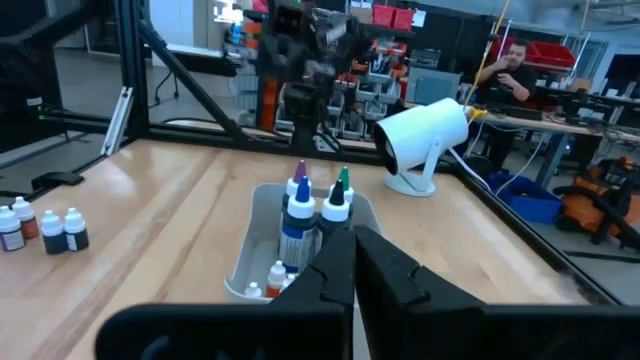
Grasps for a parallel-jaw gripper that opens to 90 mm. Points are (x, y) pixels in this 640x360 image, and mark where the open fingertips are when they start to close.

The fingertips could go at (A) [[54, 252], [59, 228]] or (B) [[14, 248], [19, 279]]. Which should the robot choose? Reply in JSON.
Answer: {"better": "A", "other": "misses"}

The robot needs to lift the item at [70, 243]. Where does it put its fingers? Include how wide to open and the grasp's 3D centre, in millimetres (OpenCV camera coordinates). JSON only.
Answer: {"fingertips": [[14, 250], [110, 230]], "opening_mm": 82, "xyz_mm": [-278, 63, 350]}

